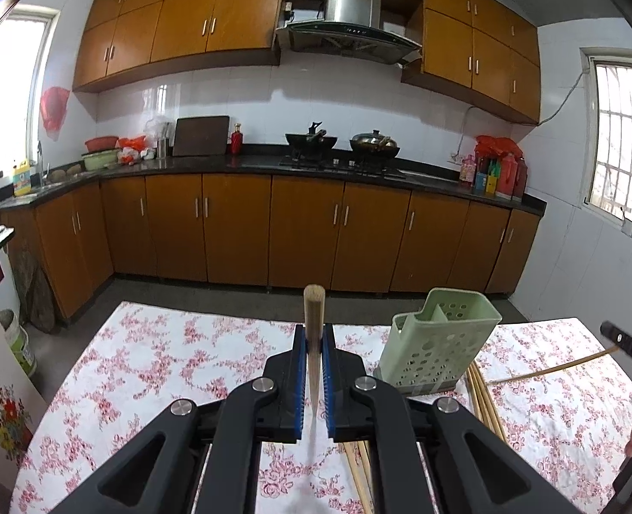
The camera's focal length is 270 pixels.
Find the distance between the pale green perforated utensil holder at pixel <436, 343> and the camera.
Roughly 0.267 m.
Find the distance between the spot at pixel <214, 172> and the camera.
Roughly 1.262 m.
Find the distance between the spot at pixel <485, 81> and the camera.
Roughly 1.226 m.
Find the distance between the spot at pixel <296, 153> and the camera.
Roughly 1.548 m.
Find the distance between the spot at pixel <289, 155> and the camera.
Roughly 1.760 m.
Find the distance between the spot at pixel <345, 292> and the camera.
Roughly 1.697 m.
